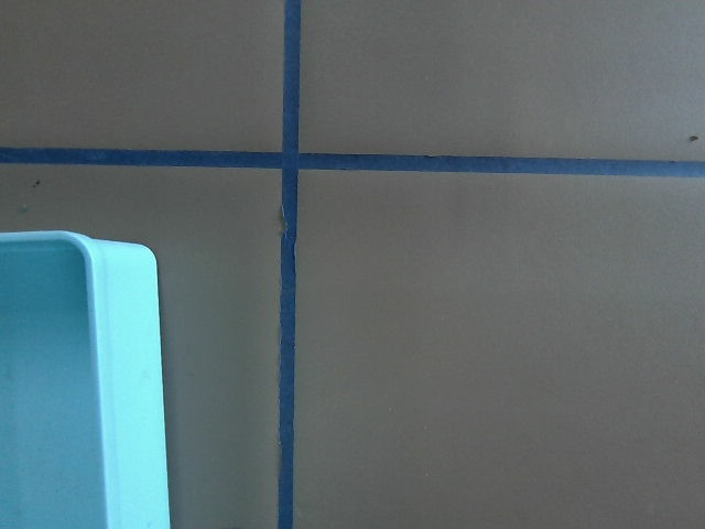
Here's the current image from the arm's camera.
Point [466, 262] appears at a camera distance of 334 millimetres.
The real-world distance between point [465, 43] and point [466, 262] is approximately 141 millimetres.
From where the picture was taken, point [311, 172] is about 329 millimetres away.
